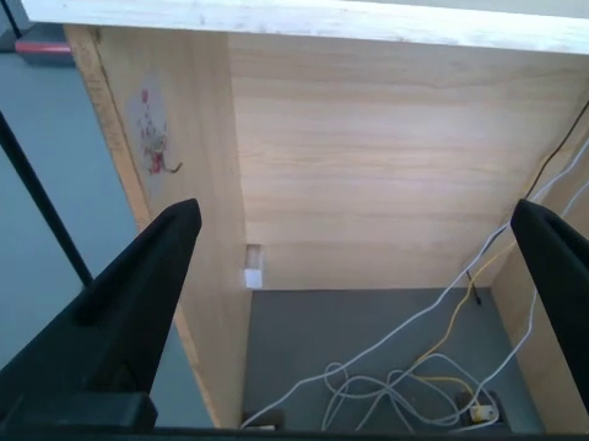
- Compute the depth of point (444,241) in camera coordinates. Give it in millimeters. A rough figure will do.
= 1082
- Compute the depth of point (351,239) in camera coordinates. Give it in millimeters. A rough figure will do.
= 1064
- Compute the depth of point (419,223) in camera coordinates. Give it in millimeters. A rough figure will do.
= 1030
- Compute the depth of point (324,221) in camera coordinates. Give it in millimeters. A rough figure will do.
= 1011
